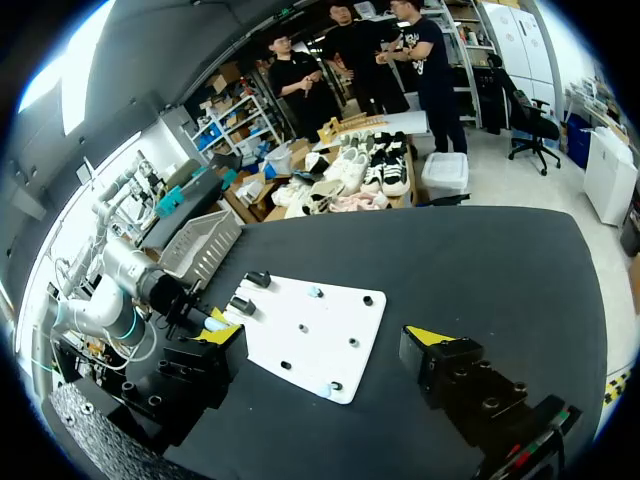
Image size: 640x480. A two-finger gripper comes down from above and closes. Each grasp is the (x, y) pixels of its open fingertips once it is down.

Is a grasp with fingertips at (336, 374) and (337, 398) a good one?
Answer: Yes

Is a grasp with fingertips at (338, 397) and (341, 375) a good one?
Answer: Yes

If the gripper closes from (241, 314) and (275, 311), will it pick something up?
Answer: No

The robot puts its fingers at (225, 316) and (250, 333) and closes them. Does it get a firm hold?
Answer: No

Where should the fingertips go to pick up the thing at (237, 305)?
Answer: [[242, 318], [252, 299]]

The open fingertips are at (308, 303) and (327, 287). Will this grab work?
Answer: Yes

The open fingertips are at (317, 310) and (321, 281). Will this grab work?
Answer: Yes

